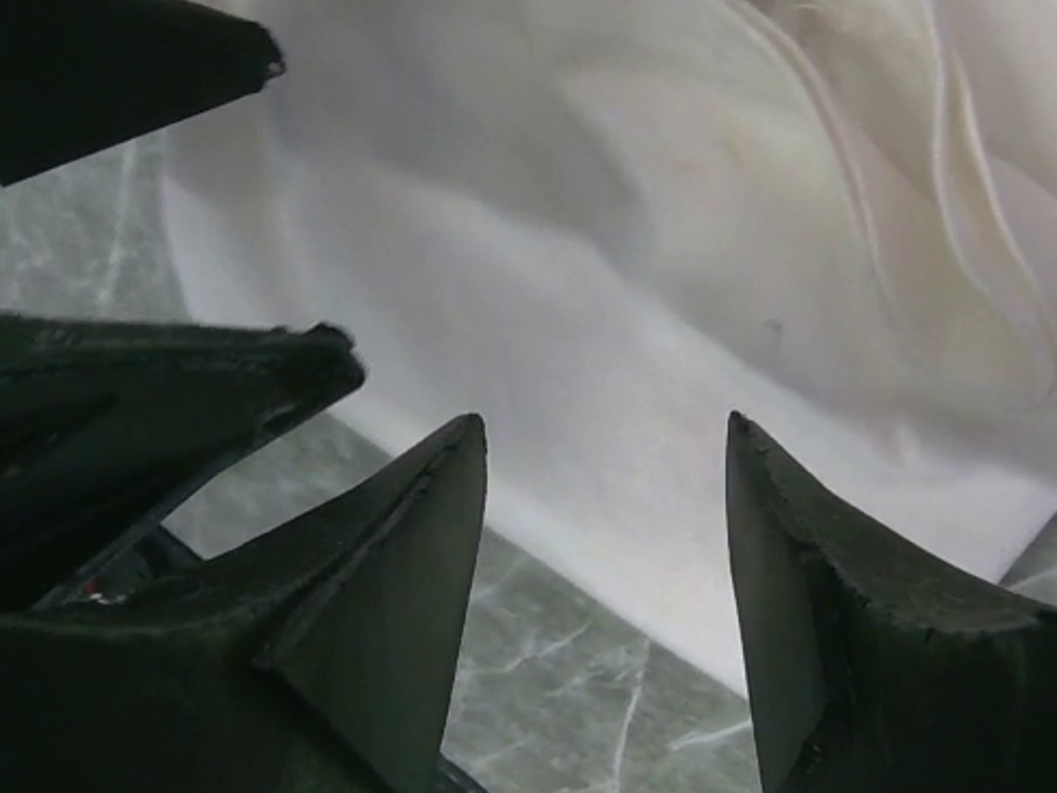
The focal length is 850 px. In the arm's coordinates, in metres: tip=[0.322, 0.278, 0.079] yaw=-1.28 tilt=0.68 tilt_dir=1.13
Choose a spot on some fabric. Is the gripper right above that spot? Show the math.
Fabric: at (627, 256)
Going straight down, the gripper lands at: (714, 341)
Offset right in the image ~ -0.023 m
Offset up in the image ~ 0.015 m
Image right, in the arm's axes = (cos(yaw), sin(yaw)) = (cos(-1.28), sin(-1.28)) = (0.287, -0.958)
Image up, in the arm's axes = (-sin(yaw), cos(yaw)) = (0.958, 0.287)
Move = offset right * image right + offset up * image up = -0.023 * (0.287, -0.958) + 0.015 * (0.958, 0.287) = (0.008, 0.026) m
New position = tip + move = (0.322, 0.278) + (0.008, 0.026) = (0.330, 0.304) m
Length of the move = sqrt(0.008**2 + 0.026**2) = 0.027 m
Lined up (within 0.02 m)? 0.027 >= 0.02, so no
